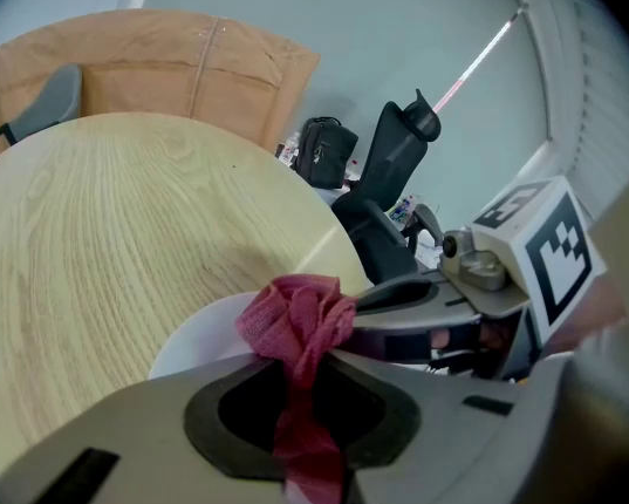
| farthest of the spot at pixel (407, 137) and the spot at pixel (143, 254) | the spot at pixel (407, 137) |
| the spot at pixel (341, 133) or the spot at pixel (431, 299) farther away | the spot at pixel (341, 133) |
| closest to lens, the spot at pixel (159, 256) or the spot at pixel (180, 113) | the spot at pixel (159, 256) |
| the spot at pixel (327, 147) camera depth | 0.944 m |
| the spot at pixel (327, 147) ↔ the spot at pixel (431, 299) distance | 1.049 m |
